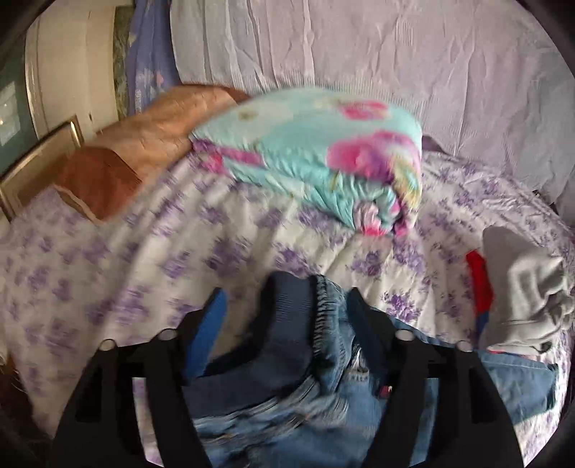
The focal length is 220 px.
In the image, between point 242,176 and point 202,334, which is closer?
point 202,334

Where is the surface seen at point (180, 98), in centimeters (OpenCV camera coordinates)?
(-31.0, -40.7, 50.4)

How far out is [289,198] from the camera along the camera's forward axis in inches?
14.67

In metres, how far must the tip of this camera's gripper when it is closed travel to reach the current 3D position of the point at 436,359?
0.092

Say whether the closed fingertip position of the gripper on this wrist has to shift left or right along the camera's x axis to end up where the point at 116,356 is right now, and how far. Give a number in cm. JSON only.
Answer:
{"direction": "left", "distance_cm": 6.4}

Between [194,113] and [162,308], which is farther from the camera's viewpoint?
[194,113]

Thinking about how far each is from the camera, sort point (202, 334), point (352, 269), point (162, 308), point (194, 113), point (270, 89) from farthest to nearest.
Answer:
point (270, 89)
point (194, 113)
point (352, 269)
point (162, 308)
point (202, 334)

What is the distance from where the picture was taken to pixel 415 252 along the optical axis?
31.4cm

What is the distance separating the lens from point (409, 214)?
0.296 m

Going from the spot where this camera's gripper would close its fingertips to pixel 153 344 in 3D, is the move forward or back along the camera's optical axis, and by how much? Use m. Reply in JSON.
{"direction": "back", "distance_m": 0.065}

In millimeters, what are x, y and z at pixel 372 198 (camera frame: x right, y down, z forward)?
(130, -57, 308)

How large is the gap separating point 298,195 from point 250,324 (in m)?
0.223

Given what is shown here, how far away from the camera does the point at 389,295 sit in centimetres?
25.8

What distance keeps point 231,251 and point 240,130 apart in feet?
0.764

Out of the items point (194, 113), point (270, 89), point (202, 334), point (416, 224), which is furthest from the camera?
point (270, 89)

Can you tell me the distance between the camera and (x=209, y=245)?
11.86 inches

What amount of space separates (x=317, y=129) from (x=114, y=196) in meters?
0.397

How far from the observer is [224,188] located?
1.262ft

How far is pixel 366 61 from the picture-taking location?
1.486 feet

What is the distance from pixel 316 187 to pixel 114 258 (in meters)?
0.345

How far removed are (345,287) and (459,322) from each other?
204 mm

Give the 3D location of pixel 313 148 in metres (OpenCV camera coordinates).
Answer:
(0.043, -0.135, 0.321)

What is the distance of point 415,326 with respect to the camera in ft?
0.774

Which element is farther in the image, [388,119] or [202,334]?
[388,119]

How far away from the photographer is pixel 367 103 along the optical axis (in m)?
0.465

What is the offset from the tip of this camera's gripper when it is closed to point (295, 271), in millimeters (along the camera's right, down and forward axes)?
(13, 10, 152)

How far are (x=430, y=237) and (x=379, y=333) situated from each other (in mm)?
361
